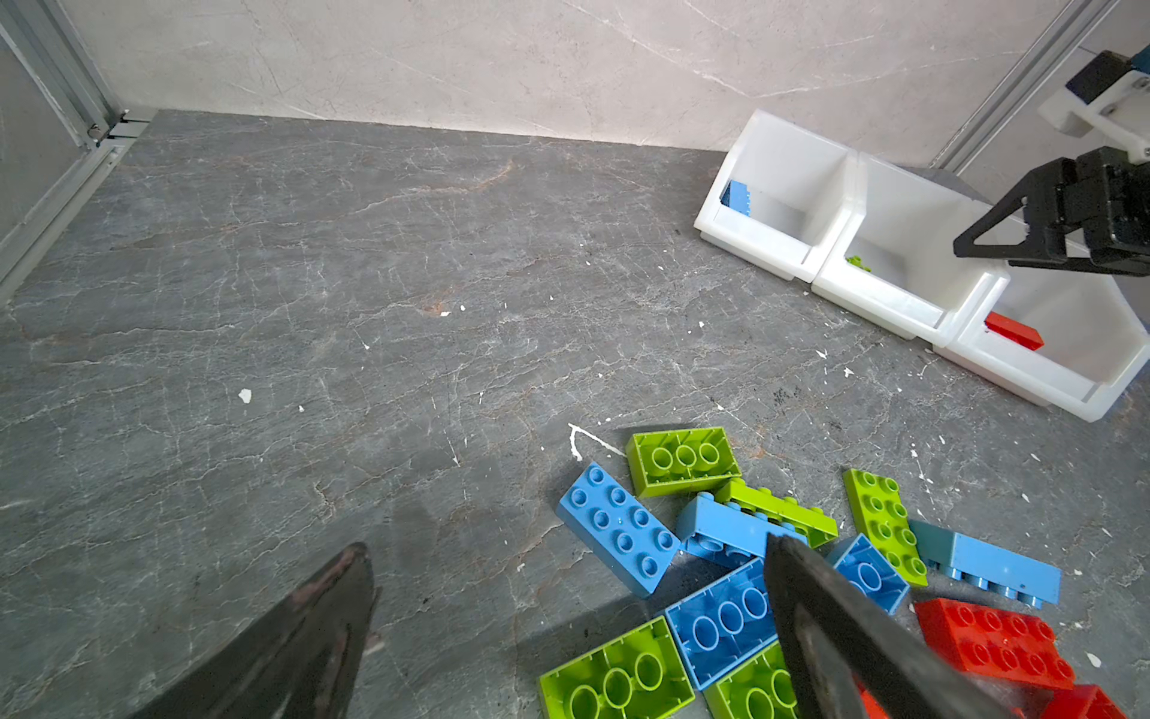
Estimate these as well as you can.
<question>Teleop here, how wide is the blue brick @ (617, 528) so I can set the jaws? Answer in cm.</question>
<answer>It's about 3.5 cm across.</answer>
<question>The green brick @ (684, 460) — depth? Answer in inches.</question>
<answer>The camera is 10.1 in from the green brick @ (684, 460).</answer>
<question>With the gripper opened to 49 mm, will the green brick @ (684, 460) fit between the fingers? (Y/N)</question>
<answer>Y</answer>
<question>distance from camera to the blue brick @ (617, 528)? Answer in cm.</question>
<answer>The depth is 22.0 cm.</answer>
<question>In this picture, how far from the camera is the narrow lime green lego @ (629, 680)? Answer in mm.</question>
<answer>The camera is 179 mm from the narrow lime green lego @ (629, 680).</answer>
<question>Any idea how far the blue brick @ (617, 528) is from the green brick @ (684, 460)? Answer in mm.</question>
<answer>That's roughly 65 mm.</answer>
